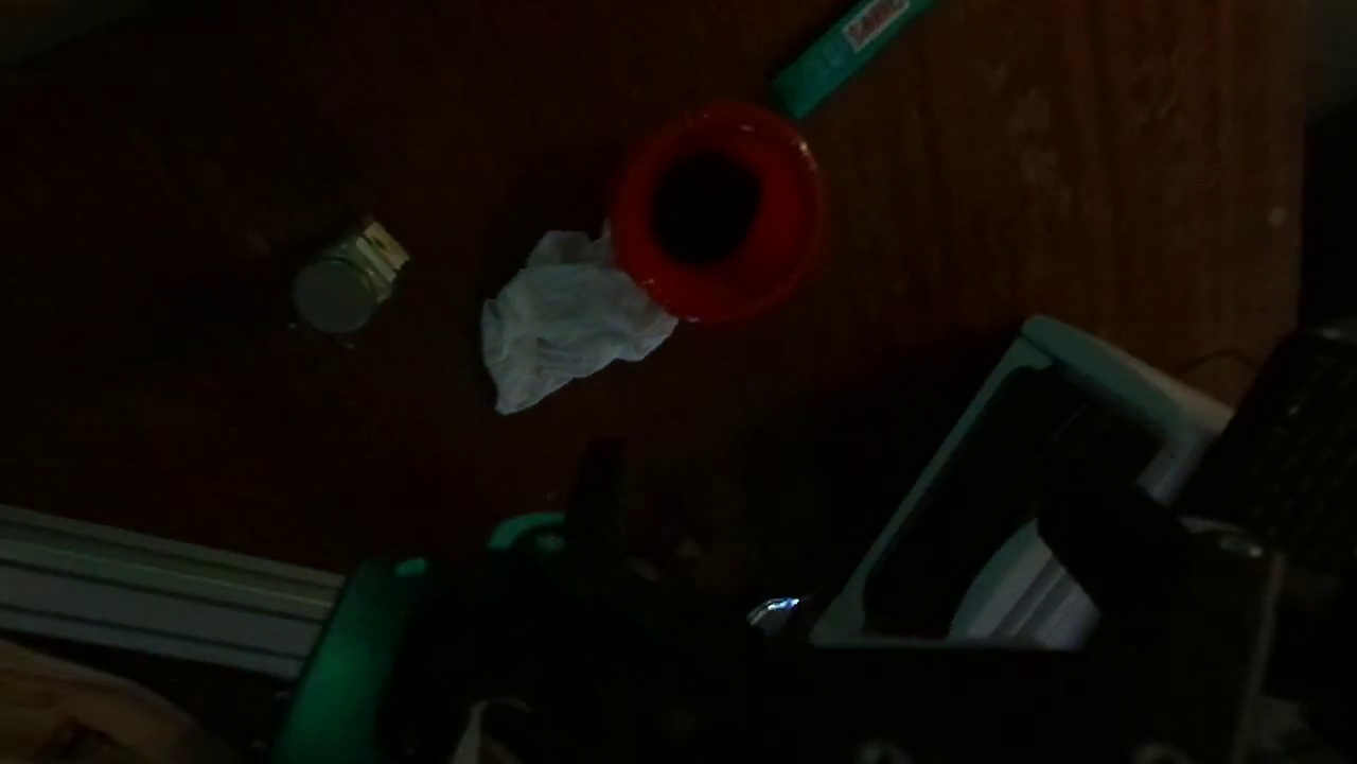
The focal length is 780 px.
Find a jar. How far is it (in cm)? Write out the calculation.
Location: (376, 258)
Edge pixels: (322, 251), (375, 309)
Size in pixels = √((375 − 322)² + (309 − 251)²) = 79 px
Actual size ≈ 4.5 cm
Distance from the camera = focal length × actual size / size in pixels = 780 × 4.5 / 79 = 44.4 cm
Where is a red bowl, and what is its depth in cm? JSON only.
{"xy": [782, 228], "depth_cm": 55.0}
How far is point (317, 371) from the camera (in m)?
0.569
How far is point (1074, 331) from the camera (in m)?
0.582
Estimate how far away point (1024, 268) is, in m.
0.632
